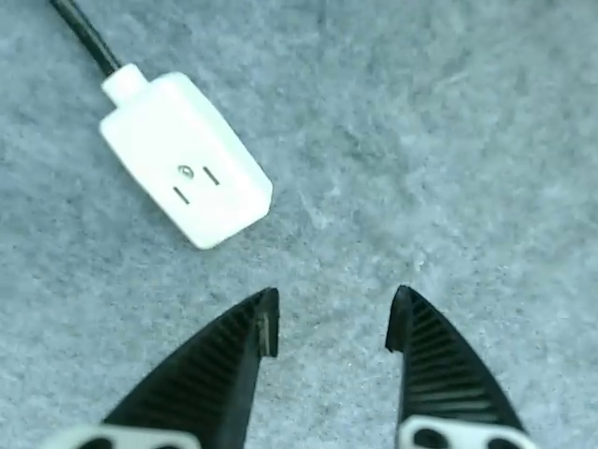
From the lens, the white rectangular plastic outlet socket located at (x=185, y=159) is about 12.0 centimetres away.
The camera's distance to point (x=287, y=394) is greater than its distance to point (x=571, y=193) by 4.4 centimetres.
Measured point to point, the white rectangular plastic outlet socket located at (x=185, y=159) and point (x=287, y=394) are 12.2 centimetres apart.
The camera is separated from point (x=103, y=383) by 18.8 centimetres.
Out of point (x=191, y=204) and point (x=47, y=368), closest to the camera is point (x=191, y=204).
